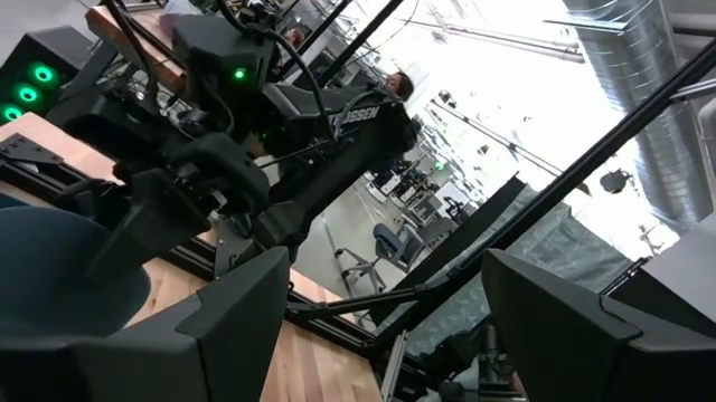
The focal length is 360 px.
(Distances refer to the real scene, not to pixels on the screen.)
Q: Quick check: how far is the spot at pixel (699, 163) from the spot at pixel (258, 182)?
A: They're about 159.0 in apart.
Q: Quick one: depth of the spot at pixel (258, 182)?
A: Roughly 10.5 in.
Q: From the spot at pixel (43, 188), how far is the spot at pixel (137, 24)?
A: approx 49.9 in
Q: What's the distance from my viewpoint to the spot at pixel (43, 188)?
A: 18.5 in or so.
Q: What's the 3D distance the spot at pixel (508, 271) to the spot at pixel (340, 169)?
A: They're about 19.9 in apart.
Q: Depth estimate for the spot at pixel (340, 169), please.
A: Maybe 23.1 in.
Q: From the viewpoint of this shot, is the spot at pixel (699, 163) under 200 in away?
A: Yes.
